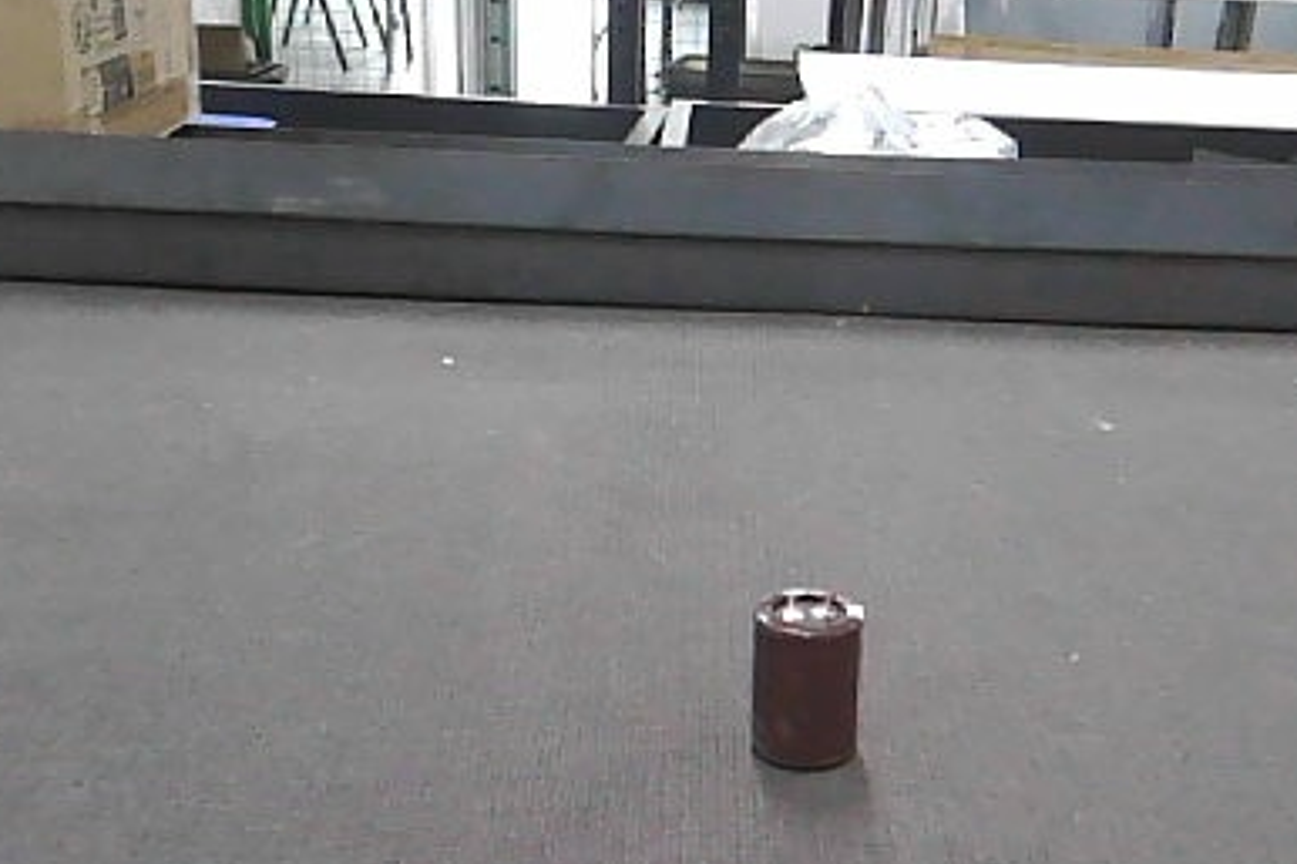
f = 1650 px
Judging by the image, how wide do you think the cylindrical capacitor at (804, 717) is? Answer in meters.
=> Around 0.028 m
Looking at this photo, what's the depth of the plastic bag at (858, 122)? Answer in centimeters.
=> Around 161.0 cm
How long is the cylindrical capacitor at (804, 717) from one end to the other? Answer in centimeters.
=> Around 4.8 cm
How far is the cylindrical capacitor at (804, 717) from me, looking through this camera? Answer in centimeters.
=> Around 44.3 cm
